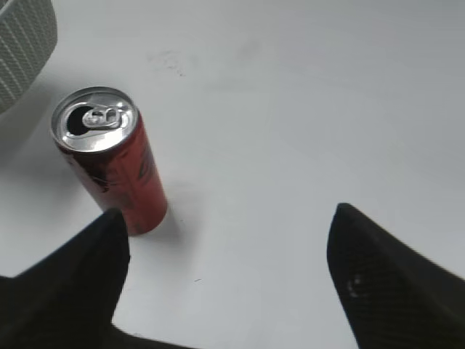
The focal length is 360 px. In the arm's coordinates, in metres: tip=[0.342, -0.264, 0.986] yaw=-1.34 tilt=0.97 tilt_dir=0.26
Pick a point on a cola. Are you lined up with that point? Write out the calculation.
Cola: at (117, 163)
Spot straight below the gripper: (237, 320)
Offset right in the image ~ -0.074 m
Offset up in the image ~ 0.077 m
Image right, in the arm's axes = (cos(yaw), sin(yaw)) = (cos(-1.34), sin(-1.34)) = (0.229, -0.973)
Image up, in the arm's axes = (-sin(yaw), cos(yaw)) = (0.973, 0.229)
Move = offset right * image right + offset up * image up = -0.074 * (0.229, -0.973) + 0.077 * (0.973, 0.229) = (0.058, 0.090) m
Target = tip + move = (0.342, -0.264) + (0.058, 0.090) = (0.400, -0.174) m
Distance to move = sqrt(0.058**2 + 0.090**2) = 0.107 m
Lined up (within 0.02 m)? 0.107 >= 0.02, so no
